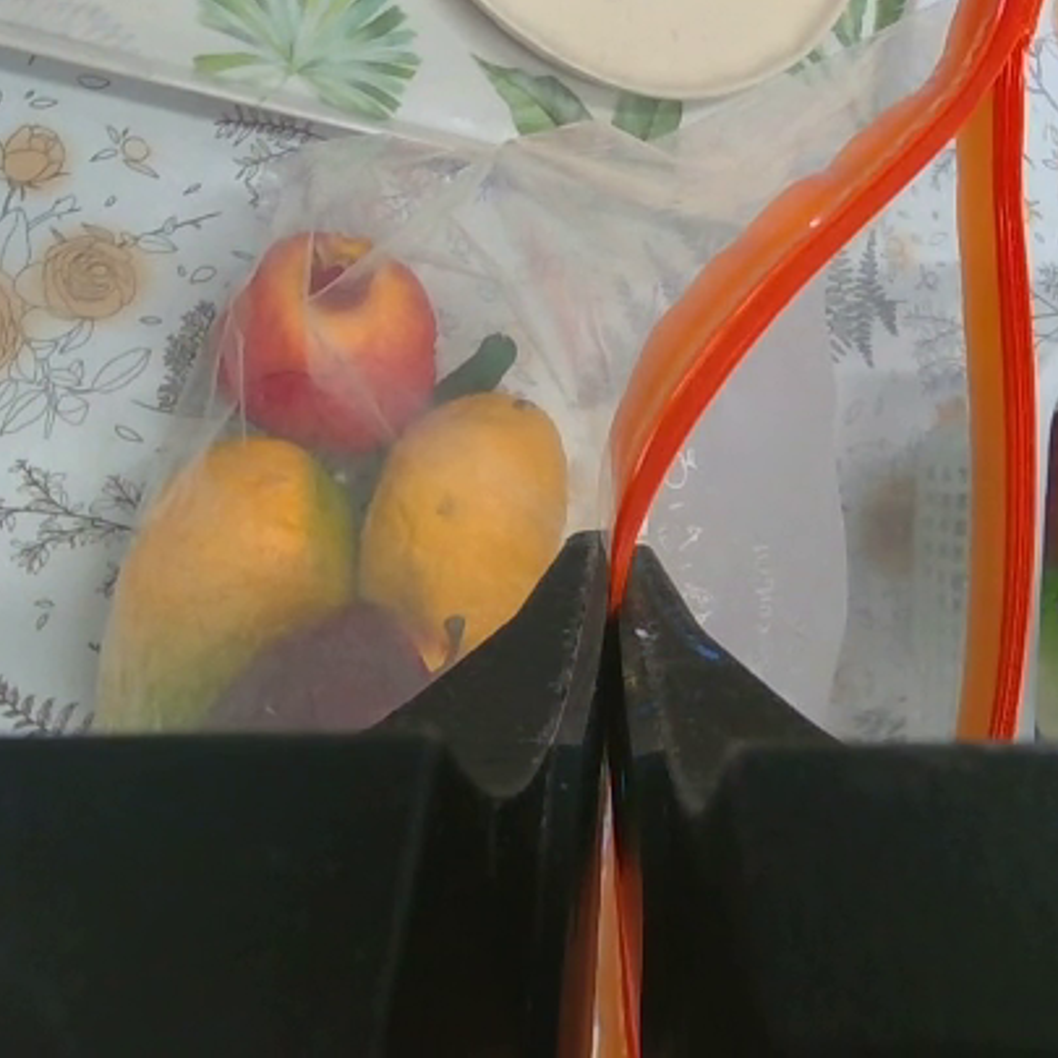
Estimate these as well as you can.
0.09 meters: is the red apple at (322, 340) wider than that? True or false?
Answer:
False.
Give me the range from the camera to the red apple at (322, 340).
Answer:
Around 27.9 centimeters.
